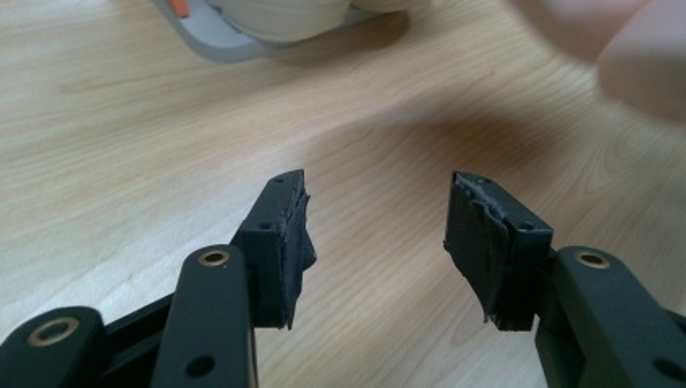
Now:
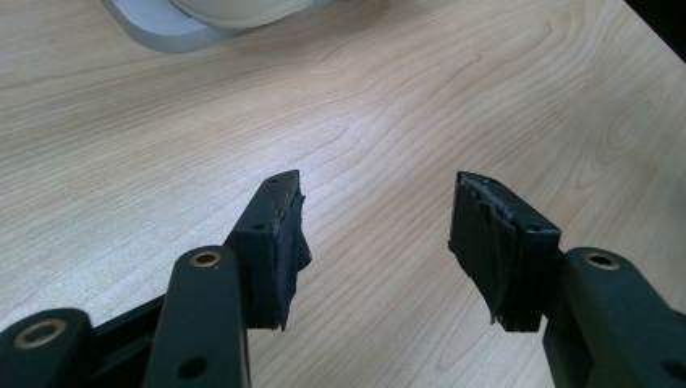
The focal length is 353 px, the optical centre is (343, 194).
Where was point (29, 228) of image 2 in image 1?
[111, 200]
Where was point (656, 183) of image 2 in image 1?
[664, 193]
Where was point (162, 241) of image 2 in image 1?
[216, 217]
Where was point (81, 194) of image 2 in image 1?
[151, 175]
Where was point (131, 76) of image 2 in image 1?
[191, 81]
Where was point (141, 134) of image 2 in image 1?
[199, 128]
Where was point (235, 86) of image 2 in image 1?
[276, 91]
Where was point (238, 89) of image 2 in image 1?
[279, 94]
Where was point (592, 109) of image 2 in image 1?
[601, 122]
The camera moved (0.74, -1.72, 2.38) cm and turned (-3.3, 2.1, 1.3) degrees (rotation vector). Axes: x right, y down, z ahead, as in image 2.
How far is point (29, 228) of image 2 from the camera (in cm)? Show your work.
Same point in image 1: (111, 200)
Lens distortion: small
With the camera's turn undone = (111, 200) rotated by (3.3, -2.1, -1.3) degrees = (92, 185)
Disparity in x = 92 - 29 = 63 px
Pixels from centre = 92 - 343 = -251 px
Depth = (focal length * move right - pixels from centre * move ahead) / disparity = (353 * 0.74 - (-251) * 2.38) / 63 = (261.22 - (-597.38)) / 63 = 858.6 / 63 = 13.6 cm
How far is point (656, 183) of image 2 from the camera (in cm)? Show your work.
Same point in image 1: (664, 193)
Lens distortion: small
With the camera's turn undone = (664, 193) rotated by (3.3, -2.1, -1.3) degrees = (642, 166)
Disparity in y = 166 - 183 = -17 px
Pixels from centre = 166 - 194 = -28 px
Depth = (focal length * move down - pixels from centre * move ahead) / disparity = (353 * (-1.72) - (-28) * 2.38) / (-17) = (-607.16 - (-66.64)) / (-17) = -540.52 / (-17) = 31.8 cm
